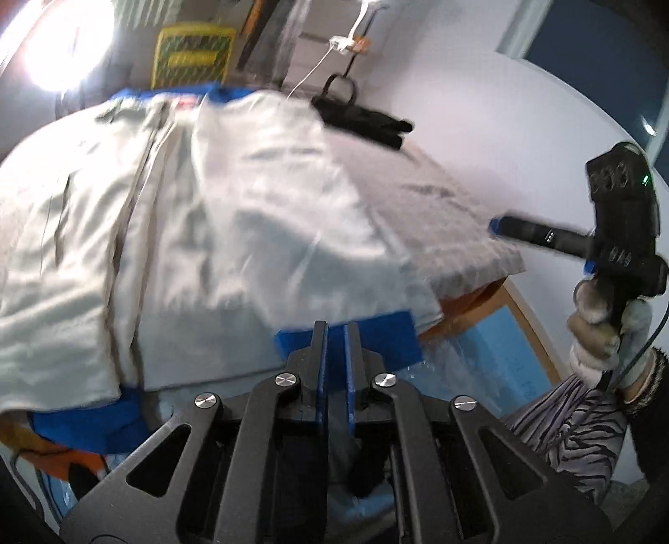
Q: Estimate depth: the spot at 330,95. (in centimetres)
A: about 128.0 centimetres
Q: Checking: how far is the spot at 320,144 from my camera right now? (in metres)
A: about 0.365 metres
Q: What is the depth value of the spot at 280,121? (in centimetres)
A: about 37.8 centimetres
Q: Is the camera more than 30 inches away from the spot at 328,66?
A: yes
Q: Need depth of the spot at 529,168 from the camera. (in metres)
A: about 0.786 metres
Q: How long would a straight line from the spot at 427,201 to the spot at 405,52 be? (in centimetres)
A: about 145.3 centimetres
